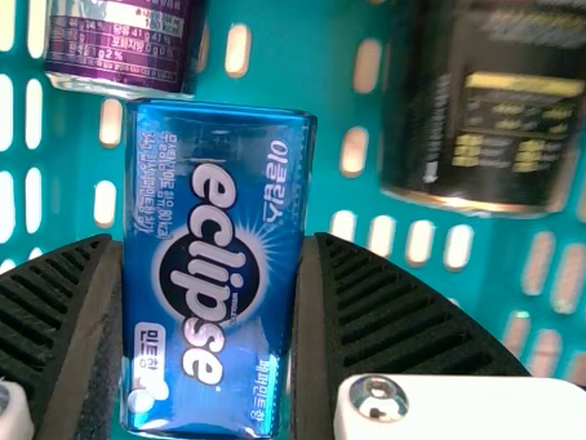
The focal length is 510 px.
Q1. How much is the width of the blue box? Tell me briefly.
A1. Around 0.037 m across.

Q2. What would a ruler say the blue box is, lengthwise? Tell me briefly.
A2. 0.076 m or so.

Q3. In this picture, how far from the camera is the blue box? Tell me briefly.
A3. 0.104 m from the camera.

